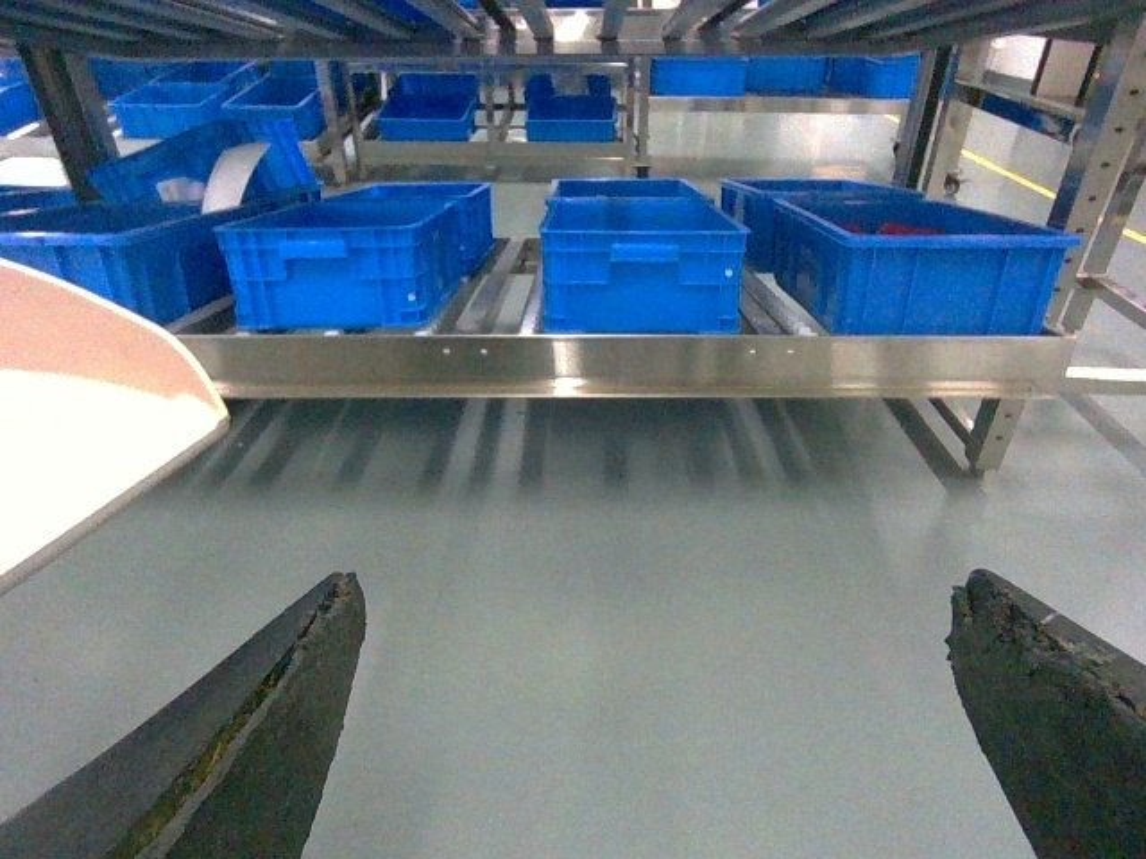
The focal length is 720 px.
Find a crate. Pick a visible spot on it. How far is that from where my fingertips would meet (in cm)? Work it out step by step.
Where the fingertips would meet: pixel (651, 603), depth ~ 10.1 cm
Crate: pixel (654, 267), depth ~ 109.6 cm
Forward = object depth - fingertip depth = 109.6 - 10.1 = 99.5 cm
Right of the fingertips ~ 9.2 cm
Down from the fingertips ~ -28.8 cm
Distance = sqrt(forward**2 + right**2 + down**2) = sqrt(99.5**2 + 9.2**2 + (-28.8)**2) = 104.0 cm
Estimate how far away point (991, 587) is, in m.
0.12
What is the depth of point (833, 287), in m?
1.13
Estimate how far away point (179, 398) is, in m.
0.28
